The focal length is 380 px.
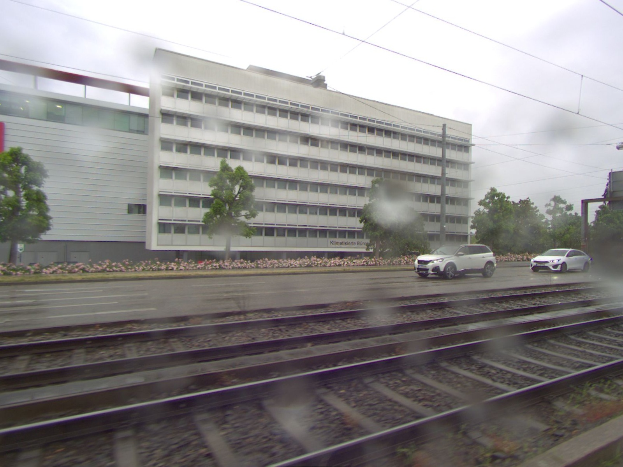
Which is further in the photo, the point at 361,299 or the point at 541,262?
the point at 541,262

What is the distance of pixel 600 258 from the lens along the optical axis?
2797 cm

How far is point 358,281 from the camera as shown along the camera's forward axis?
569 inches

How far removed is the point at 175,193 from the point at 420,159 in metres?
43.6

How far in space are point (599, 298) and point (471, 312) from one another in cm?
535

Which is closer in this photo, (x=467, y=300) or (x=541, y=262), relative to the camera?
(x=467, y=300)

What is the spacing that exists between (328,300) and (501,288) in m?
6.38

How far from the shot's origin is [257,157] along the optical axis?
5538 centimetres

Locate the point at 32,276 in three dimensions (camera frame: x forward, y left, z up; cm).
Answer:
(1644, 1190, -175)

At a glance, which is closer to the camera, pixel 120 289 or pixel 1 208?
pixel 120 289

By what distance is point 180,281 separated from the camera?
14278 mm

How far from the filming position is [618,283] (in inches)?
569

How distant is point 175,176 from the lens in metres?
50.0

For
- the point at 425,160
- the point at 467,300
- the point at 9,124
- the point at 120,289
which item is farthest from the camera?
the point at 425,160

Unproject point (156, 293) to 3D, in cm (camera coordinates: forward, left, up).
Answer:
(1104, 447, -165)

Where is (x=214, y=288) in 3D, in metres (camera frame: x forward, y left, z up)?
(12.29, 3.10, -1.68)

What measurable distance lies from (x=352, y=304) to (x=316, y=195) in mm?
51967

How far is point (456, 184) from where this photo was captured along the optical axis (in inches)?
2956

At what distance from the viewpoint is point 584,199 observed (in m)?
37.7

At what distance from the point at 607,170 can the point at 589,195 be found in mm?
2709

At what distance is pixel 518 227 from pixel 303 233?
106ft

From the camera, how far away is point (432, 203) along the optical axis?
236 feet

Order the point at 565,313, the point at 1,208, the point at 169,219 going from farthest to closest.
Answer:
1. the point at 169,219
2. the point at 1,208
3. the point at 565,313
